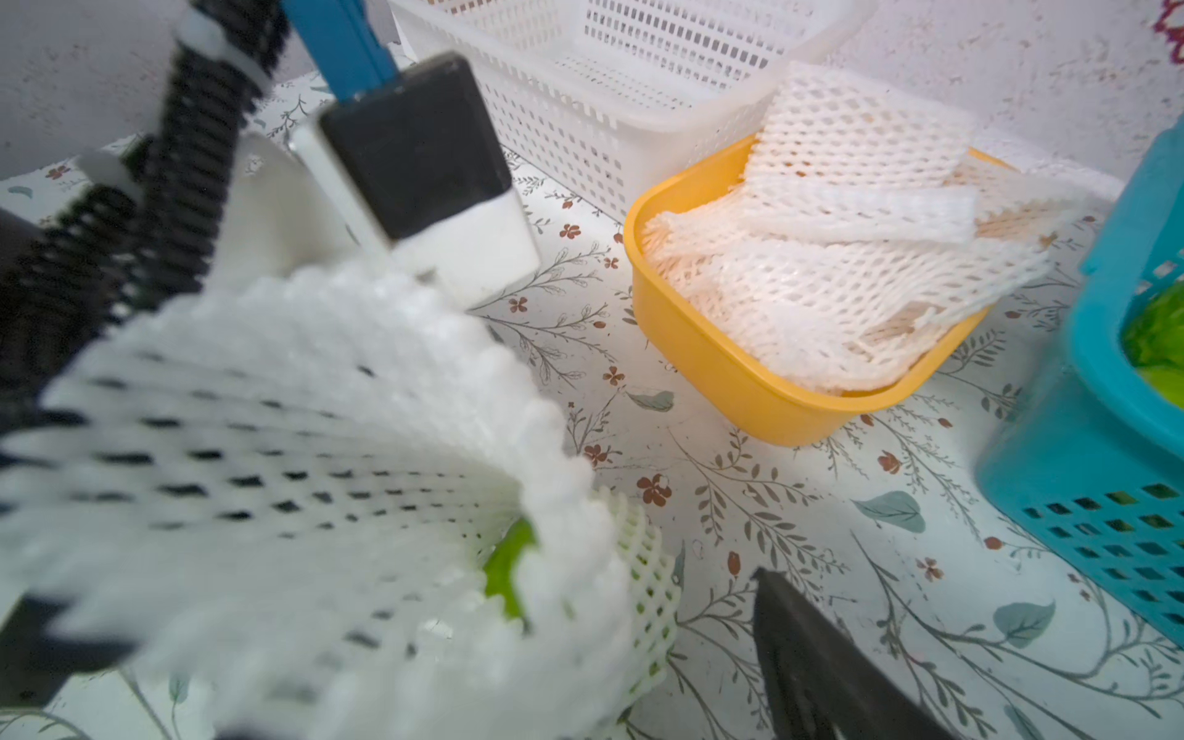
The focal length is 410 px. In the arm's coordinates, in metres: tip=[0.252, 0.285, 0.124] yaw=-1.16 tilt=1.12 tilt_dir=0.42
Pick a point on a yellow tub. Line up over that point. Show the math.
Yellow tub: at (704, 359)
Where the gripper would land: (593, 649)
Gap right in the picture ≈ 0.059 m
Gap up in the picture ≈ 0.116 m
Picture right, in the arm's axes = (cos(yaw), sin(yaw)) = (cos(-1.16), sin(-1.16)) = (0.399, -0.917)
Picture up, in the arm's axes = (-sin(yaw), cos(yaw)) = (0.917, 0.399)
Move = gap right · picture right + gap up · picture up = 0.059 · (0.399, -0.917) + 0.116 · (0.917, 0.399) = (0.130, -0.008) m
Target = tip + move = (0.252, 0.285) + (0.130, -0.008) = (0.382, 0.277) m
Distance to move = √(0.130² + (-0.008)²) = 0.130 m
Lined up to begin with (within 0.02 m)? 0.130 ≥ 0.02, so no
